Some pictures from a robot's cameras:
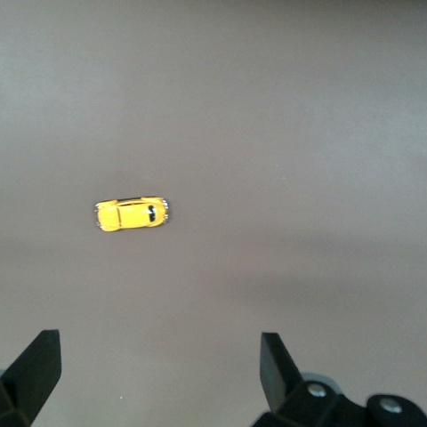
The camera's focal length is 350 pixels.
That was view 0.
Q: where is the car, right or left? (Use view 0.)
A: Left
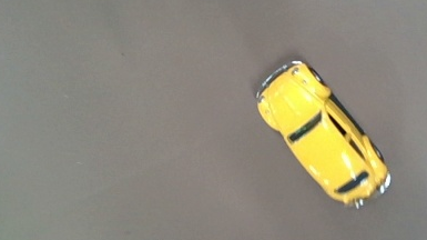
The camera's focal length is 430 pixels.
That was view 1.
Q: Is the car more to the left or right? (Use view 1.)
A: Right
